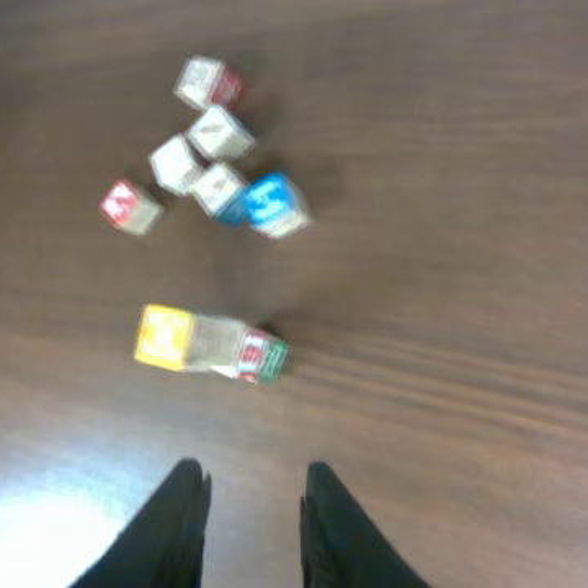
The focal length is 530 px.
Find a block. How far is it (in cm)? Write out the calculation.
Pixel: (209, 84)
Opposite edges: (199, 108), (221, 63)
Size in the image = sqrt((221 - 199)^2 + (108 - 63)^2) = 50 px
Physical size ≈ 4.1 cm
Distance from the camera = focal length * physical size / size in the image = 530 * 4.1 / 50 = 43.5 cm
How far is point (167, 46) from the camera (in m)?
0.491
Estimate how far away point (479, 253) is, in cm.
32.5
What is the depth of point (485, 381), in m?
0.311
